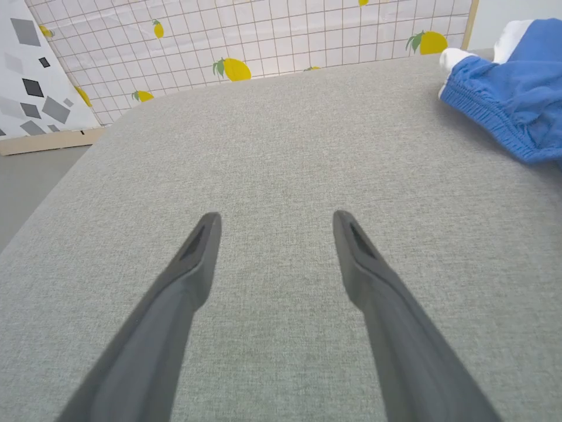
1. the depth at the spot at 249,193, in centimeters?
23.2 cm
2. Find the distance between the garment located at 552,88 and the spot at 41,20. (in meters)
1.194 m
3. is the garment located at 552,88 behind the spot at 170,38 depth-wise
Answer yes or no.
no
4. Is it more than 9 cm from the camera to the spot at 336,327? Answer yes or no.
yes
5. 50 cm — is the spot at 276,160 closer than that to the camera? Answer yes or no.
yes
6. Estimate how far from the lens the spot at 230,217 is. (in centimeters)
21.9 cm
